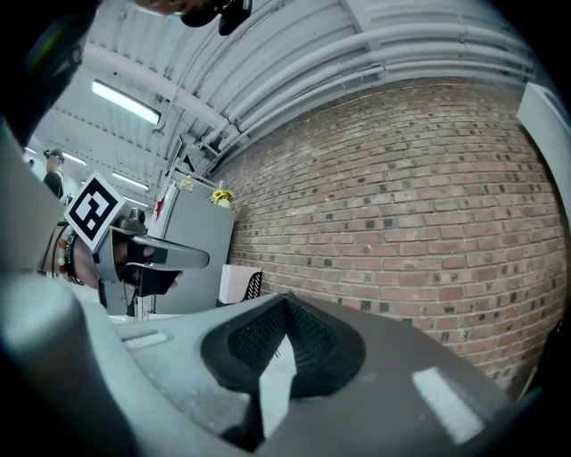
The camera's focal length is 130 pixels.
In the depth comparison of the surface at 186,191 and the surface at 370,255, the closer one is the surface at 370,255.
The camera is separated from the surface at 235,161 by 169 centimeters.
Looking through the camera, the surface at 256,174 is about 124 centimeters away.
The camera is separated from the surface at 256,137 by 152 centimeters.
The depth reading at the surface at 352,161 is 68 centimeters.
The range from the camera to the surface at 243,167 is 148 centimeters.
